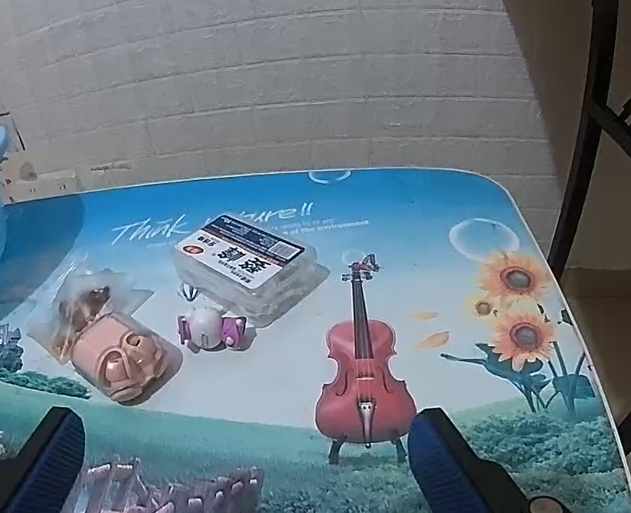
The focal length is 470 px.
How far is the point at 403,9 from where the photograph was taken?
0.661 meters

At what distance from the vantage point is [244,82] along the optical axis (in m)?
0.756

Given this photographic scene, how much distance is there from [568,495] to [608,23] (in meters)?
0.645

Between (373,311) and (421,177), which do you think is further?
(421,177)

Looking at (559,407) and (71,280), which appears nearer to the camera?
(559,407)

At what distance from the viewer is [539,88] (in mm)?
717

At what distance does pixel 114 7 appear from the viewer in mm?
665

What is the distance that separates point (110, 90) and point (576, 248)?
3.262 feet

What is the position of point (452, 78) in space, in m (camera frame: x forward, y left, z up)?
(0.727, -0.235, 0.295)

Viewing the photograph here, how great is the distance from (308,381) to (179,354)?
73 mm

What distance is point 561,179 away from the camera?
0.823 metres

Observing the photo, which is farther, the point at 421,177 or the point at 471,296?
the point at 421,177

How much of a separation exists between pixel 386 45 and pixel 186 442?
0.683 m

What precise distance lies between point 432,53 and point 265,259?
0.595 metres

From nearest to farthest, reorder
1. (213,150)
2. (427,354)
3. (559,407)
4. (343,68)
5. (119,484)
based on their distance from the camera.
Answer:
(119,484), (559,407), (427,354), (343,68), (213,150)

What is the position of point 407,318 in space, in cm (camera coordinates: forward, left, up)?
(25.3, -5.1, -3.3)

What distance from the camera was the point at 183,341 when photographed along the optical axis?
0.232 meters

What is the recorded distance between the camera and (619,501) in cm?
15.4

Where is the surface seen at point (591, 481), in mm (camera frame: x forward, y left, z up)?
(165, -126, -95)

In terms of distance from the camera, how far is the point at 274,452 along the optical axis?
0.192 metres

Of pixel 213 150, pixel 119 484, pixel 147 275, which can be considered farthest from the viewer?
pixel 213 150

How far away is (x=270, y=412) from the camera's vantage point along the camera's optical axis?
209mm

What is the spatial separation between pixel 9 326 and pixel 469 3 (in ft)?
2.430
